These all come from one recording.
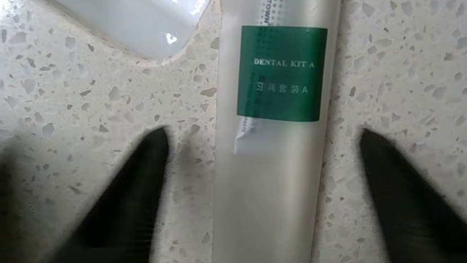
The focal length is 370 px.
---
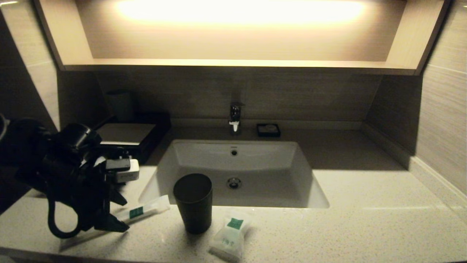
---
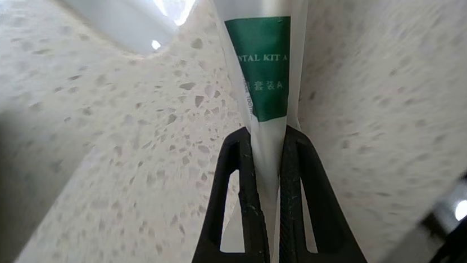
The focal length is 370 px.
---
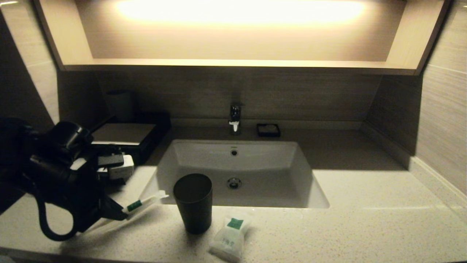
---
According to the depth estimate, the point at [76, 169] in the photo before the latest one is 15.1 cm from the camera.
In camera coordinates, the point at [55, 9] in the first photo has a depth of 12.9 cm.
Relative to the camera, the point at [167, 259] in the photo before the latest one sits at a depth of 15.6 cm.
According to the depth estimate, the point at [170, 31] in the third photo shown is 14.5 cm from the camera.
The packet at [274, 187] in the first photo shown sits 12.2 cm from the camera.
